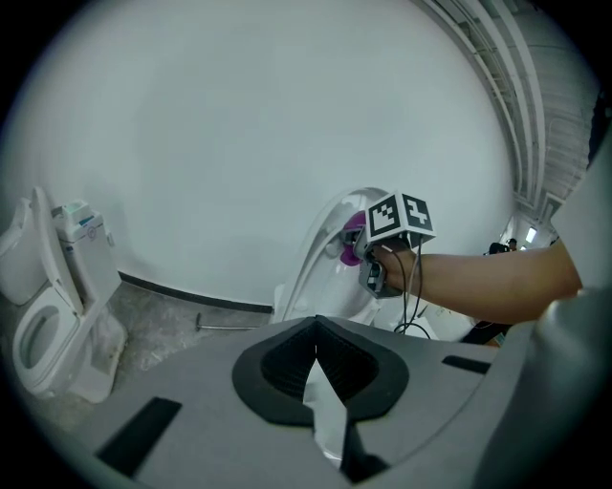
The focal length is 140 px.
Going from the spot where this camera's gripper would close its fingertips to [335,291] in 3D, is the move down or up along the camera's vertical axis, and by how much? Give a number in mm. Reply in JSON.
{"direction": "down", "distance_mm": 127}

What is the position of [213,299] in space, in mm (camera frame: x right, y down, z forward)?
(-645, 374, 826)

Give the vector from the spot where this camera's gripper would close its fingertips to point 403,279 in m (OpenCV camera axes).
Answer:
(0.136, 0.003, 0.090)

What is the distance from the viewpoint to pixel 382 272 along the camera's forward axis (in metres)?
0.226

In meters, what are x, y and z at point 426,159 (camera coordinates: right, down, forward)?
(0.686, -0.499, 0.654)

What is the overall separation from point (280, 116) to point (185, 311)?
1.217 metres

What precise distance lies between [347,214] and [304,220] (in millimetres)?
324

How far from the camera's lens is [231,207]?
1.960 feet

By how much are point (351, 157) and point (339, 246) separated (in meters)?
0.473

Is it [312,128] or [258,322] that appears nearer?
[312,128]

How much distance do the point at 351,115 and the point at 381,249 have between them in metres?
0.636

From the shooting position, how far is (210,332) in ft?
2.305

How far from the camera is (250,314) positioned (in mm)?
924

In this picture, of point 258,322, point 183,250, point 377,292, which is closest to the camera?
point 377,292

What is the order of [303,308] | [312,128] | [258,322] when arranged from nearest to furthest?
[303,308], [312,128], [258,322]

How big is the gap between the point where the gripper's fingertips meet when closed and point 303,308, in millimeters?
339

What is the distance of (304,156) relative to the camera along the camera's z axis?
0.555 meters

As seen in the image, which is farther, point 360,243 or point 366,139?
point 366,139

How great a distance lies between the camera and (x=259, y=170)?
0.547 meters

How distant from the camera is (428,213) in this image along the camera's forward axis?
0.595ft

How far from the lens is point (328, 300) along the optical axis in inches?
20.82

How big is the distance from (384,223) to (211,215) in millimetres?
698

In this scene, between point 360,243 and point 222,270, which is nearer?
point 360,243

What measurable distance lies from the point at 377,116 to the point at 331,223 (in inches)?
23.55

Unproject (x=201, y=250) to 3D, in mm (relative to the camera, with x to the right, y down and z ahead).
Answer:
(-576, 38, 658)

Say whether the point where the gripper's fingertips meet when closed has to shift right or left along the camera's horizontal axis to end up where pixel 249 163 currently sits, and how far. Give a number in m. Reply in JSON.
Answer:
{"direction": "left", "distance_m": 0.260}

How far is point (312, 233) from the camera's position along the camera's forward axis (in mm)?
368
